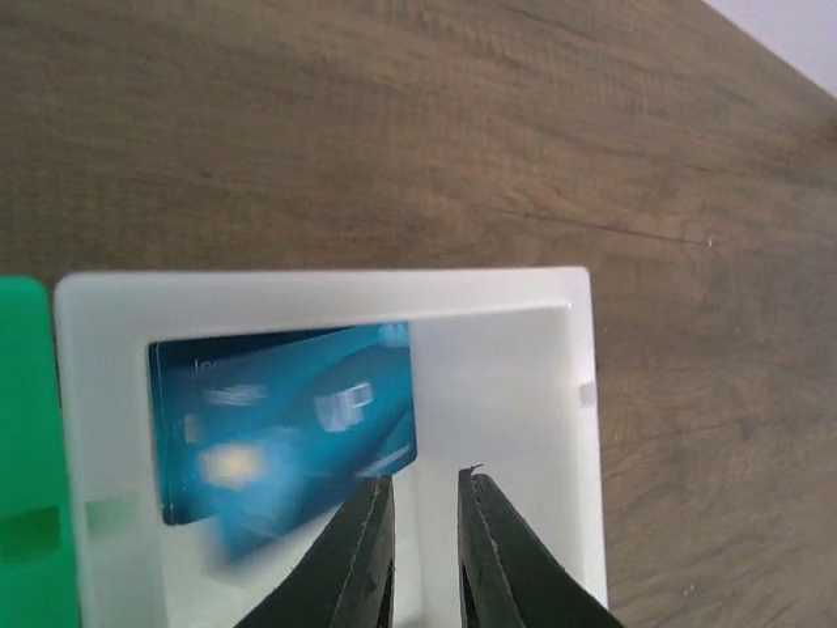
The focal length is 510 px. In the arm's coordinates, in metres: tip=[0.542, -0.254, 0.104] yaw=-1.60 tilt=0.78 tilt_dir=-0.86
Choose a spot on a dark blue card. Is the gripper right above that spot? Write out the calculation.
Dark blue card: pixel (281, 438)
Going straight down, the gripper lands at: (276, 444)
Error right in the picture ≈ 0.002 m
Error up in the picture ≈ 0.001 m
Picture right, in the arm's axes = (cos(yaw), sin(yaw)) = (cos(-1.60), sin(-1.60)) = (-0.029, -1.000)
Picture up, in the arm's axes = (-sin(yaw), cos(yaw)) = (1.000, -0.029)
Move = error right × picture right + error up × picture up = 0.002 × (-0.029, -1.000) + 0.001 × (1.000, -0.029) = (0.001, -0.002) m
Target = tip + move = (0.542, -0.254) + (0.001, -0.002) = (0.543, -0.256) m
Length of the move = √(0.001² + (-0.002)²) = 0.002 m
Lined up (within 0.02 m)? 0.002 < 0.02, so yes
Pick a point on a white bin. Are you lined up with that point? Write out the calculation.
White bin: pixel (327, 296)
Going straight down, the gripper lands at: (276, 444)
Error right in the picture ≈ -0.015 m (measured in the arm's xy plane; from this camera angle, the point appears right of the landing spot)
Error up in the picture ≈ 0.039 m
Picture right, in the arm's axes = (cos(yaw), sin(yaw)) = (cos(-1.60), sin(-1.60)) = (-0.029, -1.000)
Picture up, in the arm's axes = (-sin(yaw), cos(yaw)) = (1.000, -0.029)
Move = error right × picture right + error up × picture up = -0.015 × (-0.029, -1.000) + 0.039 × (1.000, -0.029) = (0.039, 0.014) m
Target = tip + move = (0.542, -0.254) + (0.039, 0.014) = (0.581, -0.240) m
Length of the move = √(0.039² + 0.014²) = 0.041 m
Lined up (within 0.02 m)? 0.041 ≥ 0.02, so no
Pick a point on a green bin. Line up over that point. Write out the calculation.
Green bin: pixel (25, 458)
Going straight down, the gripper lands at: (276, 444)
Error right in the picture ≈ -0.059 m
Error up in the picture ≈ 0.014 m (measured in the arm's xy plane; from this camera angle, the point appears below the landing spot)
Picture right, in the arm's axes = (cos(yaw), sin(yaw)) = (cos(-1.60), sin(-1.60)) = (-0.029, -1.000)
Picture up, in the arm's axes = (-sin(yaw), cos(yaw)) = (1.000, -0.029)
Move = error right × picture right + error up × picture up = -0.059 × (-0.029, -1.000) + 0.014 × (1.000, -0.029) = (0.016, 0.059) m
Target = tip + move = (0.542, -0.254) + (0.016, 0.059) = (0.558, -0.195) m
Length of the move = √(0.016² + 0.059²) = 0.061 m
Already lined up (within 0.02 m)? 0.061 ≥ 0.02, so no
